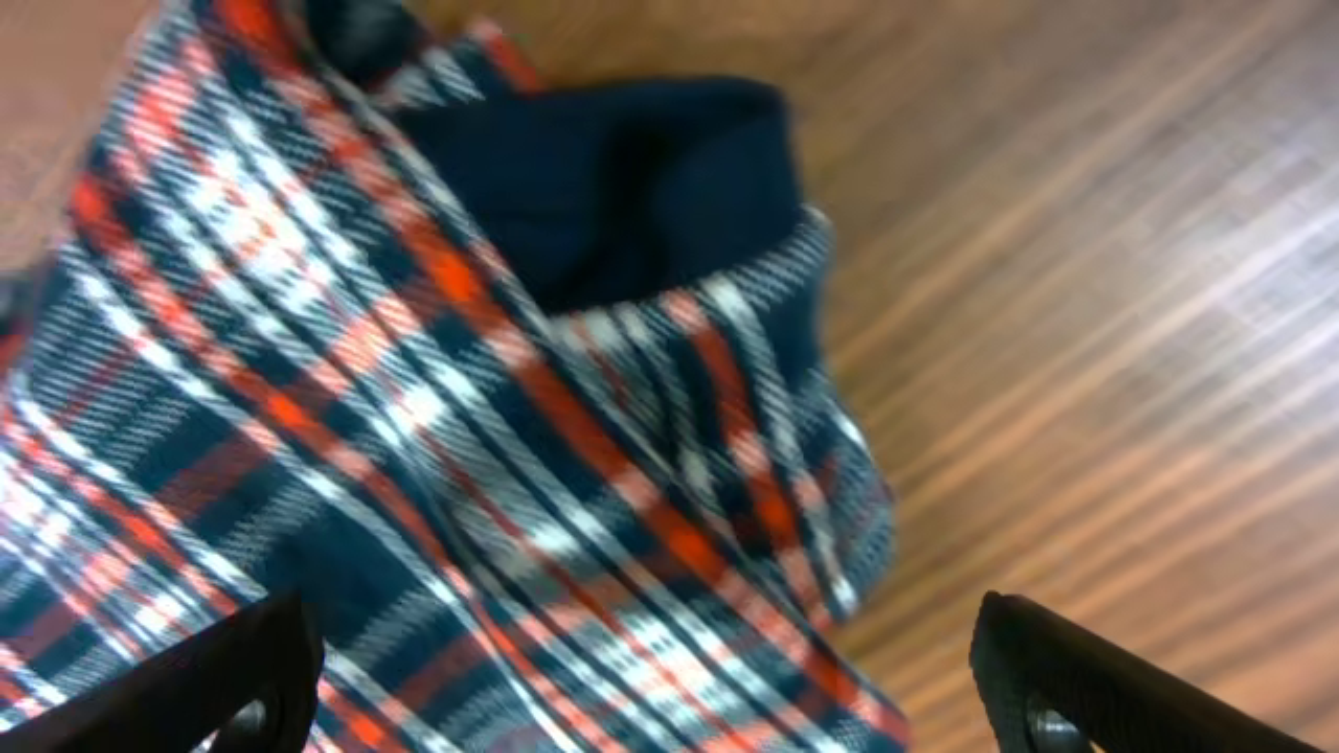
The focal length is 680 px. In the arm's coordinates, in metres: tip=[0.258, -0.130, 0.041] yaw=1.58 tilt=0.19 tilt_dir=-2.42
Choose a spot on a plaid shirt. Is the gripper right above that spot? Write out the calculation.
Plaid shirt: pixel (559, 500)
Spot straight below the gripper: (678, 546)
Gap right in the image: about -0.020 m
Gap up in the image: about 0.007 m
Image right, in the arm's axes = (cos(yaw), sin(yaw)) = (cos(1.58), sin(1.58)) = (-0.009, 1.000)
Image up, in the arm's axes = (-sin(yaw), cos(yaw)) = (-1.000, -0.009)
Move = gap right * image right + gap up * image up = -0.020 * (-0.009, 1.000) + 0.007 * (-1.000, -0.009) = (-0.007, -0.020) m
Target = tip + move = (0.258, -0.130) + (-0.007, -0.020) = (0.251, -0.150) m
Distance to move = sqrt((-0.007)^2 + (-0.020)^2) = 0.021 m
Lined up (within 0.02 m)? 0.021 >= 0.02, so no
